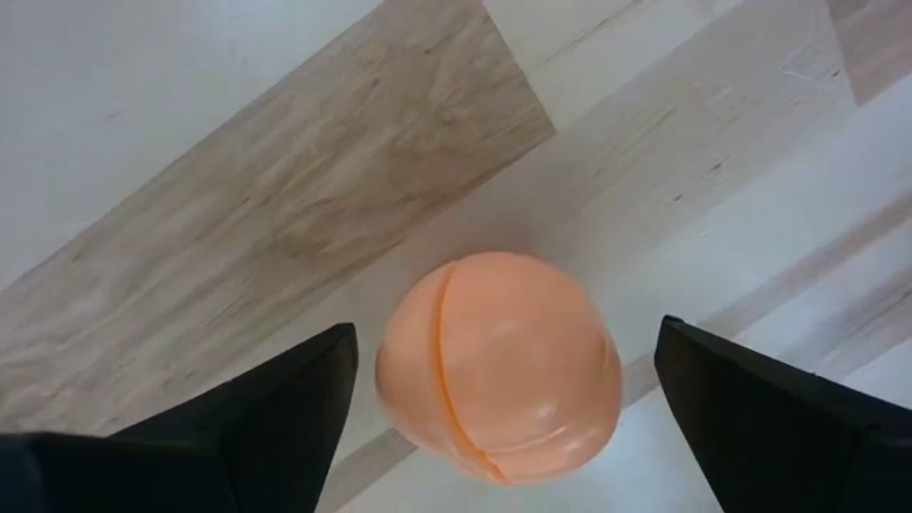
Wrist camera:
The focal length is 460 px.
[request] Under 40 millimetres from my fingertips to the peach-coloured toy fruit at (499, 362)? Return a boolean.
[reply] true
